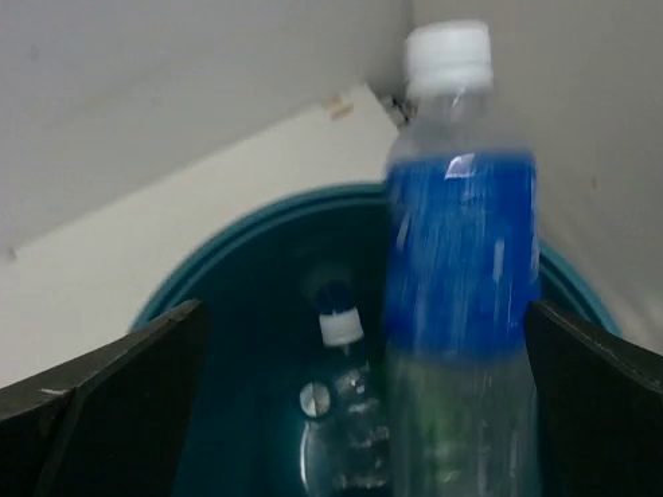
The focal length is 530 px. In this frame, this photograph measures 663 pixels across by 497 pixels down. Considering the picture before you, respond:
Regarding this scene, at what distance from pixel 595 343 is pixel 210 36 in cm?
48.4

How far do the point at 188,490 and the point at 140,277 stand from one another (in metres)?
0.323

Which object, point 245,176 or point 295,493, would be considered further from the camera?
point 245,176

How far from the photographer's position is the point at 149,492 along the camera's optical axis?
0.377 feet

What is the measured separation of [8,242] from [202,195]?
21.0 cm

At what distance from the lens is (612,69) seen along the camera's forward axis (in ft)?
1.106

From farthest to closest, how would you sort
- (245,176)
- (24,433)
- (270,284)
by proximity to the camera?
(245,176) → (270,284) → (24,433)

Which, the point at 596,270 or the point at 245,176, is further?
the point at 245,176

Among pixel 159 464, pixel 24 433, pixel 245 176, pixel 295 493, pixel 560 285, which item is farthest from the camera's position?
pixel 245 176

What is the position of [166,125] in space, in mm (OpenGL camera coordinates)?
(-173, 129, -563)

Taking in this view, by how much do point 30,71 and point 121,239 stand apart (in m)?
0.205

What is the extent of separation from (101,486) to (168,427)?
2.9 centimetres

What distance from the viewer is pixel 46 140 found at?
1.683 feet

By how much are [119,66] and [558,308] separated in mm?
467

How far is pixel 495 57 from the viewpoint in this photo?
465mm

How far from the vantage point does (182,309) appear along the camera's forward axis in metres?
0.139

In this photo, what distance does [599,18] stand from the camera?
32.6cm

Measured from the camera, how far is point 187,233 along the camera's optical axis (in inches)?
23.39

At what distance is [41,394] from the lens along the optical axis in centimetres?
8.8

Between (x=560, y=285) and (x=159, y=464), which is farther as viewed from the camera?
(x=560, y=285)

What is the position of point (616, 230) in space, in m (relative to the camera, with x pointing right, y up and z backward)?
(0.239, 0.015, -0.424)

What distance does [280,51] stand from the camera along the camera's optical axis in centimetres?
55.2

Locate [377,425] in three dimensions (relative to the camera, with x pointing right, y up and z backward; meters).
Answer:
(0.041, -0.155, -0.467)
